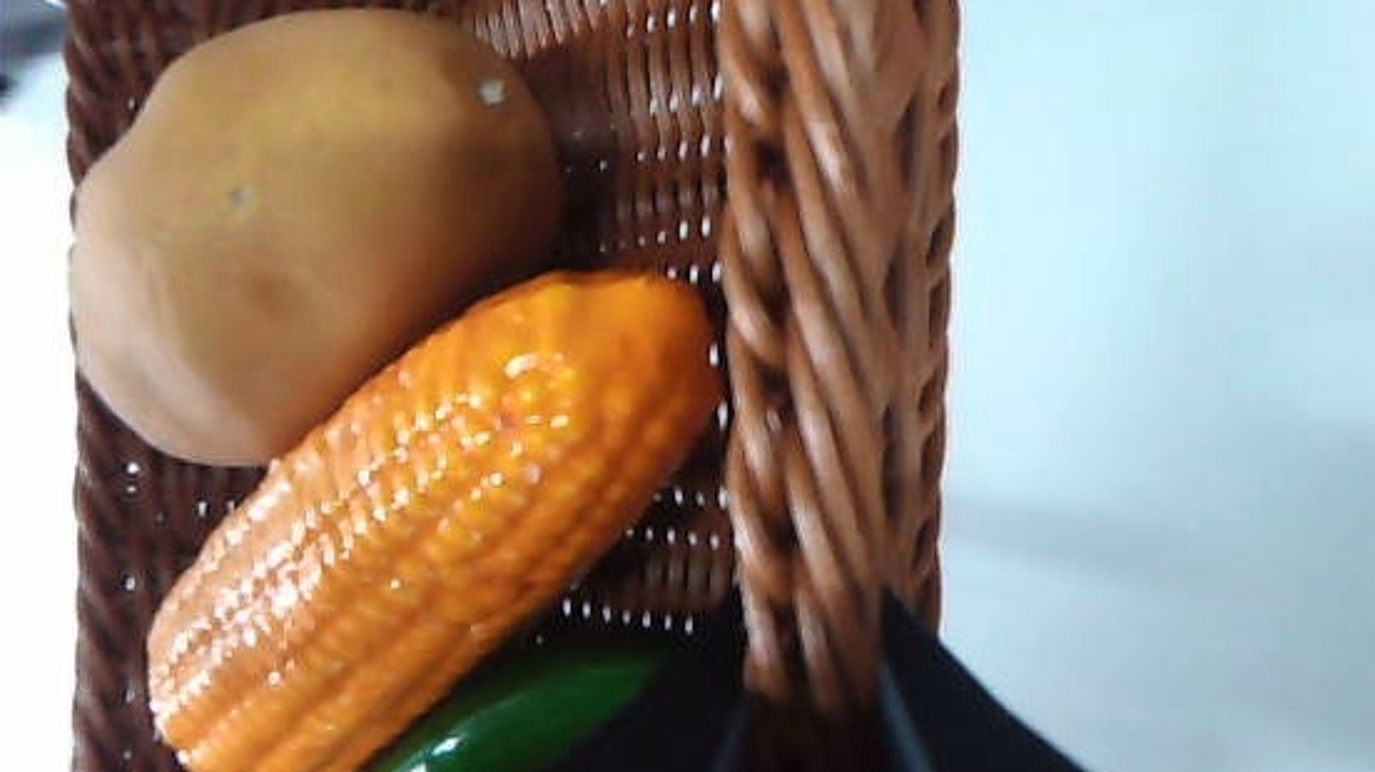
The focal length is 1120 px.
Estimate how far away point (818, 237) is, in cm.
10.4
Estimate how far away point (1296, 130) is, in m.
0.266
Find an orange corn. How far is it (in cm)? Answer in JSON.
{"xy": [437, 514], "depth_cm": 14.3}
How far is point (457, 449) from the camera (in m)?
0.141
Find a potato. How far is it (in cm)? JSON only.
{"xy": [327, 178], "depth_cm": 15.7}
